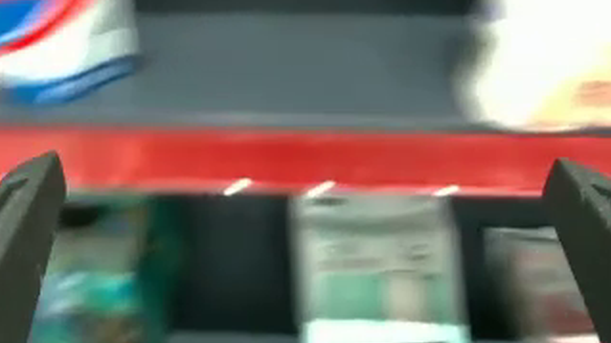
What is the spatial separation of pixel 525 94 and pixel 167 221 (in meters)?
0.431

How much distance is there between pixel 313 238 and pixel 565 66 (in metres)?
0.376

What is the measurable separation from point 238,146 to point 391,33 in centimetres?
16.5

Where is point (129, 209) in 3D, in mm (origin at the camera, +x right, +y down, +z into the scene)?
(-172, 38, 608)

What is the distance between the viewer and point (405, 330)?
0.682m

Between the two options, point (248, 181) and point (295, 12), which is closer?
point (248, 181)

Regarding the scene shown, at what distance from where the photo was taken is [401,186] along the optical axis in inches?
16.61

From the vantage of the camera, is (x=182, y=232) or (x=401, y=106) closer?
(x=401, y=106)

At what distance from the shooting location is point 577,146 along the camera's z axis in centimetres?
41.8

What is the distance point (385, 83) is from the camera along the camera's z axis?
445mm

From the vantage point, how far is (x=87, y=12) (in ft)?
1.282

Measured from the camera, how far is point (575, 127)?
413 millimetres

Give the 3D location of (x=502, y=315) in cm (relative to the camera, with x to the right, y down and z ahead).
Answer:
(24.2, 17.8, 78.4)

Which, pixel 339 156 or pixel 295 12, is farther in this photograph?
pixel 295 12

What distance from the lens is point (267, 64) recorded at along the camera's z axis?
45.6 centimetres

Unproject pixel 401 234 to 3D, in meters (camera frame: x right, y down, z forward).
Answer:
(0.107, 0.072, 0.716)

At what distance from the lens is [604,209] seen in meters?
0.117

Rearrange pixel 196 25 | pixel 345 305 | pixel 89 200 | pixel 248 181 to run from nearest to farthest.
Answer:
pixel 248 181 → pixel 196 25 → pixel 89 200 → pixel 345 305

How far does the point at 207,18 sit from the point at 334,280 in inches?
12.76

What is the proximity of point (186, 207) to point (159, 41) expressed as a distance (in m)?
0.369

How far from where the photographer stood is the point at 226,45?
0.472 meters

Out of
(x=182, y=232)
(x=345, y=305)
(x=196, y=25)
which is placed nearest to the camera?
(x=196, y=25)

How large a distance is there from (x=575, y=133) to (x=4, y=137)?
367 millimetres
